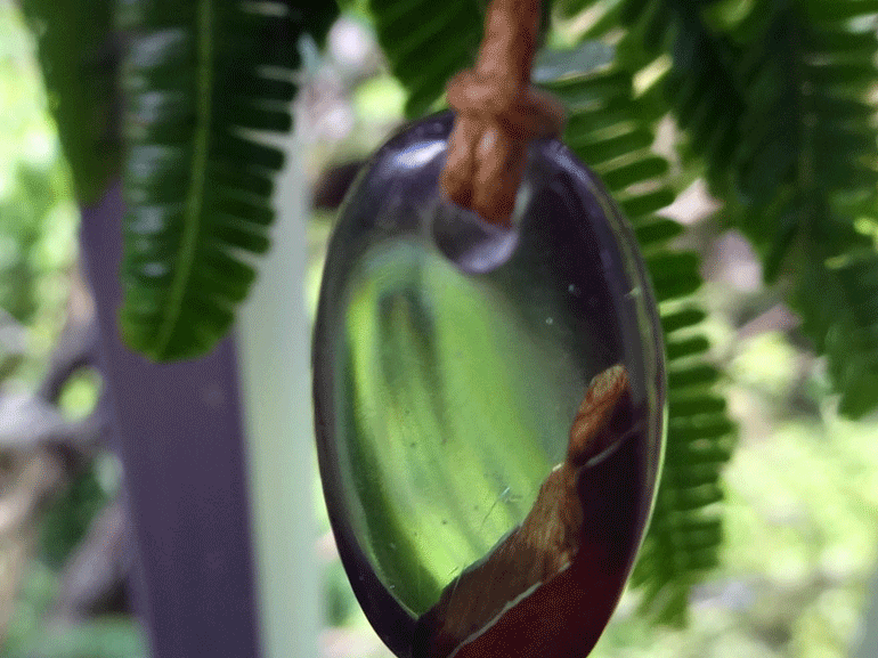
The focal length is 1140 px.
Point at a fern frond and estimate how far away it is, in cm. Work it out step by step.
Pixel: (683, 334)
Edges: (610, 65), (683, 612)
Size in pixels = sqrt((683 - 610)^2 + (612 - 65)^2) = 552 px
Real size ≈ 5.3 cm
Depth = focal length * real size / size in pixels = 1140 * 5.3 / 552 = 10.9 cm
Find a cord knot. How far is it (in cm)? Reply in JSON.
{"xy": [494, 140], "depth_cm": 6.9}
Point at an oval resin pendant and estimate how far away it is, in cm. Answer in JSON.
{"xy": [487, 415], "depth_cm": 7.1}
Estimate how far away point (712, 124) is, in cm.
10.4
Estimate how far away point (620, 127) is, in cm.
10.3
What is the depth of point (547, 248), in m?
0.07
